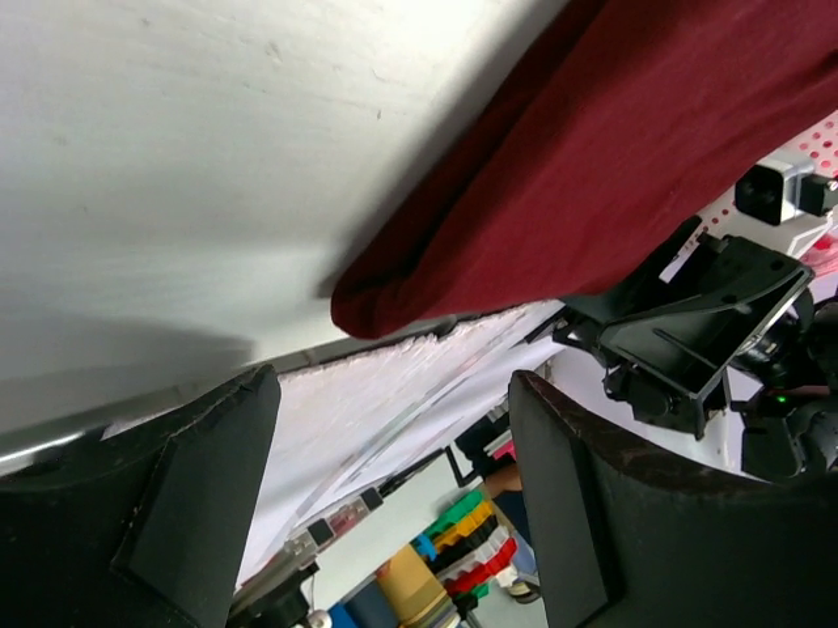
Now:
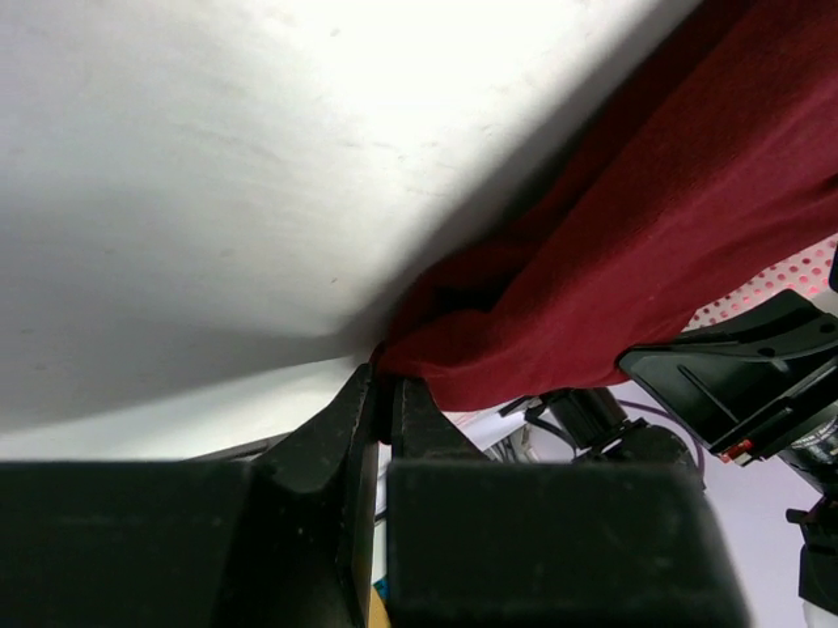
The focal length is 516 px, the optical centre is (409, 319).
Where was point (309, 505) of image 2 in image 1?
on the gripper
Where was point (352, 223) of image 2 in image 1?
[399, 26]
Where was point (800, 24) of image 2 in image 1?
out of view
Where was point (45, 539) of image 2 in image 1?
on the gripper
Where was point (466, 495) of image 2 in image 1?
on the gripper
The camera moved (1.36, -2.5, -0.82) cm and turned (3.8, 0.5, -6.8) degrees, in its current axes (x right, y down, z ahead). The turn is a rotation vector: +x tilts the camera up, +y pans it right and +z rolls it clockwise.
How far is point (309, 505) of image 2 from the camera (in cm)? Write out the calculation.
In image 1: it moves with the camera, so can't triangulate
Estimated depth ~ 4.8 cm
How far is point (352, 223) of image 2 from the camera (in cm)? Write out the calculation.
In image 1: (399, 26)
Lens distortion: small
With the camera's turn undone = (399, 26) rotated by (-3.8, -0.5, 6.8) degrees = (427, 70)
Shift in y = 70 - 223 = -153 px
Pixels from centre = 70 - 319 = -249 px
Depth = (focal length * move down - pixels from centre * move ahead) / shift = (516 * (-2.5) - (-249) * (-0.82)) / (-153) = (-1290 - 204.18) / (-153) = -1494.18 / (-153) = 9.8 cm
